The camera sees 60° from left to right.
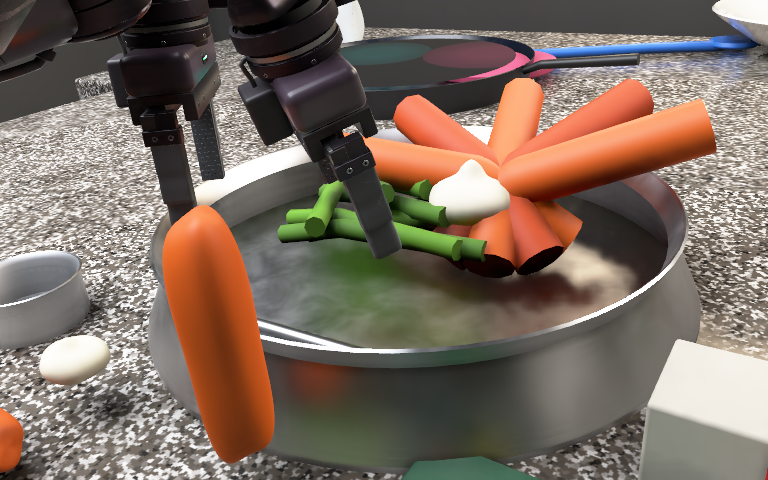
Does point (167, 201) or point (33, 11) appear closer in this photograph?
point (33, 11)

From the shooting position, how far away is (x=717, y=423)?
38.8 cm

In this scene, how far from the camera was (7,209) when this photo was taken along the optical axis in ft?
3.292

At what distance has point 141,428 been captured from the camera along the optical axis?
541mm

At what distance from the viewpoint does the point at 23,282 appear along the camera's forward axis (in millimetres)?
741

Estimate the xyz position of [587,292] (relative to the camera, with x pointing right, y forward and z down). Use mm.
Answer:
(199, 657, 51)

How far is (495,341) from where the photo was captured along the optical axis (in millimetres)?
457

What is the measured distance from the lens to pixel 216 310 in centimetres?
37.9

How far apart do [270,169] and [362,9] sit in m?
1.753

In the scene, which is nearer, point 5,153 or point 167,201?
point 167,201

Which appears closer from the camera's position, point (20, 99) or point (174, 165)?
point (174, 165)

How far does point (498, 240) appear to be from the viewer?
2.107 ft

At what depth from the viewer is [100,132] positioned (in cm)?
135.3

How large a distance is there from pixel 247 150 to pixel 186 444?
733 mm

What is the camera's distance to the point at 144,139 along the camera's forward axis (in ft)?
1.517

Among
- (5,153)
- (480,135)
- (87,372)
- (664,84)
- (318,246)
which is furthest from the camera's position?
(664,84)

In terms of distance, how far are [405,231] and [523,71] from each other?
0.798 m

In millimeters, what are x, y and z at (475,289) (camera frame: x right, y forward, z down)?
(92, 678, 50)

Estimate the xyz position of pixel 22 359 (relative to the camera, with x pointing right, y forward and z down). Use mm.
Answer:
(-346, 642, 114)

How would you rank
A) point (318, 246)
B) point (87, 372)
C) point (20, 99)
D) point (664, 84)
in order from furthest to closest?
point (20, 99) > point (664, 84) > point (318, 246) > point (87, 372)

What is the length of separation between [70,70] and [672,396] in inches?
97.31

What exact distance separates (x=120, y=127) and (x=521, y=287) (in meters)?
1.015

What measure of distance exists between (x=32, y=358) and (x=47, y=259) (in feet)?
0.446
